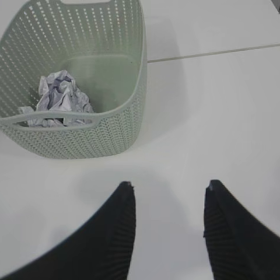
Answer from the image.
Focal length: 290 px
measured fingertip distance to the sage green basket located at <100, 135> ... 16.6 centimetres
